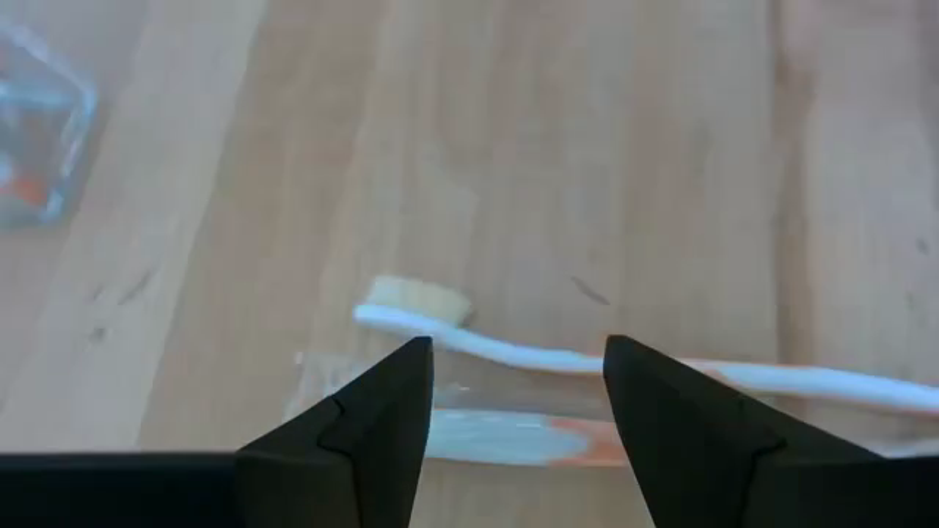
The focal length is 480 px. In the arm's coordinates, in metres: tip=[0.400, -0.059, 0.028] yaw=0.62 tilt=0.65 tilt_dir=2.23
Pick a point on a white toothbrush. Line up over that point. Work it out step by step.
White toothbrush: pixel (530, 352)
Where the gripper would land: (510, 366)
Error right in the picture: about 0.006 m
Error up in the picture: about 0.003 m
Picture right, in the arm's axes = (cos(yaw), sin(yaw)) = (cos(0.62), sin(0.62)) = (0.814, 0.581)
Picture up, in the arm's axes = (-sin(yaw), cos(yaw)) = (-0.581, 0.814)
Move = error right * picture right + error up * picture up = 0.006 * (0.814, 0.581) + 0.003 * (-0.581, 0.814) = (0.003, 0.006) m
New position = tip + move = (0.400, -0.059) + (0.003, 0.006) = (0.403, -0.053) m
Length of the move = sqrt(0.003^2 + 0.006^2) = 0.007 m
Lined up to begin with (within 0.02 m)? 0.007 < 0.02, so yes
